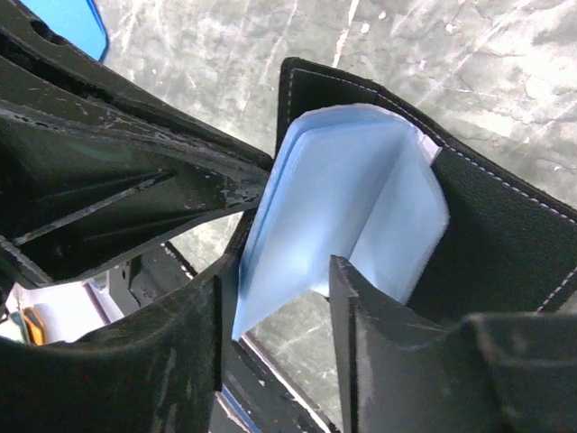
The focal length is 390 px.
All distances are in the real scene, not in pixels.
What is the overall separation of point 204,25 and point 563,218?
0.209m

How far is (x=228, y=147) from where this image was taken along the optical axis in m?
0.130

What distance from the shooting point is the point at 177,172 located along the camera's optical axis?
0.407ft

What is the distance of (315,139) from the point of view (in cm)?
11.4

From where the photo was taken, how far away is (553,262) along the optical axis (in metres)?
0.121

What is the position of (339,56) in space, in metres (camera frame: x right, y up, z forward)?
(0.023, 0.071, 0.171)

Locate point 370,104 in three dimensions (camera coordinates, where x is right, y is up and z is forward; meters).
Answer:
(0.030, 0.041, 0.141)

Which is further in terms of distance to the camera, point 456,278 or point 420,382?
point 456,278

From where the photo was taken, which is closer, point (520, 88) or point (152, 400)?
point (152, 400)

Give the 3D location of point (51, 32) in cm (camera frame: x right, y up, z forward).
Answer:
(-6.9, 5.4, 11.5)

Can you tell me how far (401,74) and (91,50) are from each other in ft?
0.952

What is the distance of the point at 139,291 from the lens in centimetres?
36.2

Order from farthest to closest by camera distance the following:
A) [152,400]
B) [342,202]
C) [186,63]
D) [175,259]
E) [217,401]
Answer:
[175,259] → [186,63] → [342,202] → [217,401] → [152,400]

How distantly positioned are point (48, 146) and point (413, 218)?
0.391 ft

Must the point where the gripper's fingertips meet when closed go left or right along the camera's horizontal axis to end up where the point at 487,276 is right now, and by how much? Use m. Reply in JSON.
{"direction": "right", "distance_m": 0.072}

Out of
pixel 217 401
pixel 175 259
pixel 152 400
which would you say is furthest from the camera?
pixel 175 259

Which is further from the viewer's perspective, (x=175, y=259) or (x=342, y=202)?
(x=175, y=259)

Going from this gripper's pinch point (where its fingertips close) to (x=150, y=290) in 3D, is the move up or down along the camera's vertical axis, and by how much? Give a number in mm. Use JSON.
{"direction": "down", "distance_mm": 48}

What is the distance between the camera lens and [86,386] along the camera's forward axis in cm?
4.8

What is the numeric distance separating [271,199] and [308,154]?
0.060ft

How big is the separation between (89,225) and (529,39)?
15.6 centimetres

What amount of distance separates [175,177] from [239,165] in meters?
0.020

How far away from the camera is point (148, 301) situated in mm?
349

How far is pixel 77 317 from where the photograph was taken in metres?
0.516

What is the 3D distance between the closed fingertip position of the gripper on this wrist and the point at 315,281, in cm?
2.2

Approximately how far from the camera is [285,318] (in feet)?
0.768

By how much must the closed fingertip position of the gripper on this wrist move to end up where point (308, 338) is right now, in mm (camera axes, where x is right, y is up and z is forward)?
(13, -52, 74)
